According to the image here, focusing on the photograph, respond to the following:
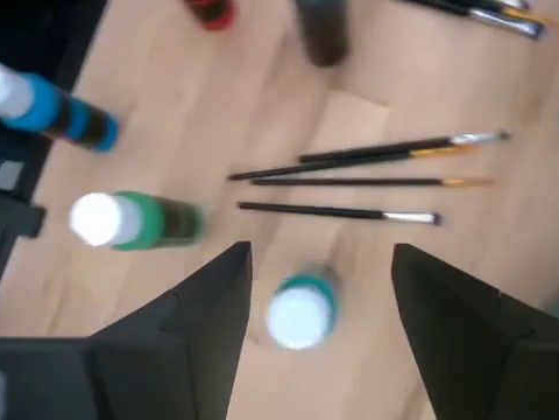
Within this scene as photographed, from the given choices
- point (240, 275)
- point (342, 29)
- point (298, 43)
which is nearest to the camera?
point (240, 275)

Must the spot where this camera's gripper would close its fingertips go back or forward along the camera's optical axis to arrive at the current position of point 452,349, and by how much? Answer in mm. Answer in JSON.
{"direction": "back", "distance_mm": 36}

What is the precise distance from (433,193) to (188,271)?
183 mm

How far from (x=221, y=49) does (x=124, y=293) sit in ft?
0.65

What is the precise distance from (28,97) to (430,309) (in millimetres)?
247

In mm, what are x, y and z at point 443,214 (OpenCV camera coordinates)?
(109, 3, 248)

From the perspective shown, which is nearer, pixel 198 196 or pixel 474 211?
pixel 474 211

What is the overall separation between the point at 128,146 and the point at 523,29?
291 millimetres

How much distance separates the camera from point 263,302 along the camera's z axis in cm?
26.9

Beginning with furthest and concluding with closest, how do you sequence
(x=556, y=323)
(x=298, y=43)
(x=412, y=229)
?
(x=298, y=43)
(x=412, y=229)
(x=556, y=323)

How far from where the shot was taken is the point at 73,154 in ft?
1.00

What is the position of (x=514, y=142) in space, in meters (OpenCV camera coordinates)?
(0.154, -0.044, 0.242)

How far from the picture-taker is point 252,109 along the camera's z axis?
0.28 metres

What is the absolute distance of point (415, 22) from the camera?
258mm

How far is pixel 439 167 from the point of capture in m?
0.25

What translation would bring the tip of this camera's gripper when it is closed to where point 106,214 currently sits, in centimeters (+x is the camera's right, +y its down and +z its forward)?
(-10.0, -1.7, 8.1)

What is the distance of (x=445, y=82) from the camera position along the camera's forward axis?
0.25 metres

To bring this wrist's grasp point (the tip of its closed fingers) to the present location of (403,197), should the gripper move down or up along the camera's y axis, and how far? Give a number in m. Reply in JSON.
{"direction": "up", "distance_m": 0.028}

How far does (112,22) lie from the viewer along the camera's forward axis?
30.5cm

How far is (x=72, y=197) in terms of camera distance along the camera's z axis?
30.4 cm

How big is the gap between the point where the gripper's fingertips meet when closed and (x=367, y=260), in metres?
0.15

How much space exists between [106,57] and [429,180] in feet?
0.86

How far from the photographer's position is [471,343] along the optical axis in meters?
0.07

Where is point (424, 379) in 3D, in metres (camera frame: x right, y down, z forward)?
(0.034, 0.040, 0.087)

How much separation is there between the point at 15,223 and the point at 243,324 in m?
0.29

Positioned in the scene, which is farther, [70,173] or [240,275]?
[70,173]

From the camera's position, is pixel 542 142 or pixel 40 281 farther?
pixel 40 281
